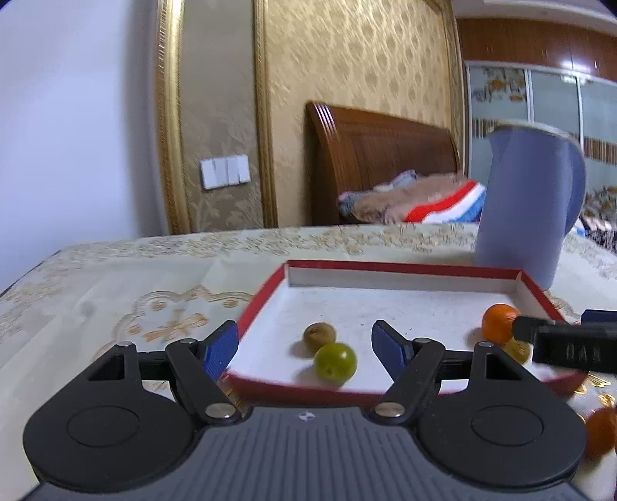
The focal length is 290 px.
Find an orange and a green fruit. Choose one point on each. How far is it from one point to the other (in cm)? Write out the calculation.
Orange: at (498, 319), depth ≈ 23.1 cm
Green fruit: at (335, 359), depth ≈ 21.2 cm
Gap across the image ≈ 16.5 cm
Depth gap = 23.1 - 21.2 = 1.9 cm
Total distance = sqrt(gap across the image^2 + depth gap^2) = sqrt(16.5^2 + 1.9^2) = 16.6 cm
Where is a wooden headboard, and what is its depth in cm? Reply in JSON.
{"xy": [363, 150], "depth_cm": 131.1}
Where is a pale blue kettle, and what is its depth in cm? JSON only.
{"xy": [536, 178], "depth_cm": 28.6}
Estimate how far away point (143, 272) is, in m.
0.427
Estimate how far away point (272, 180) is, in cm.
103.8
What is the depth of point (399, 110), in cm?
166.0
